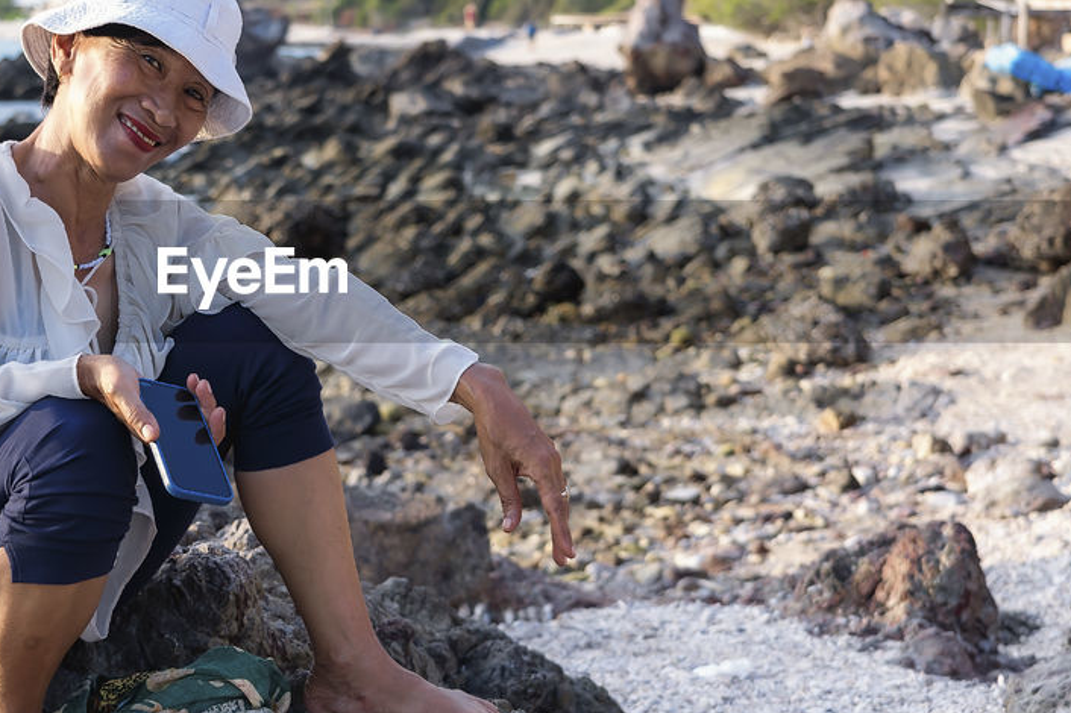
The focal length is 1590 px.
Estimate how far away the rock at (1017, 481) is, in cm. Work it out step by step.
Edge pixels: (966, 489), (1053, 475)
Actual size ~ 31.6 cm
Size in pixels = sqrt((1053 - 966)**2 + (489 - 475)**2) = 88 px
Distance from the camera = focal length * actual size / size in pixels = 1590 * 31.6 / 88 = 571.0 cm
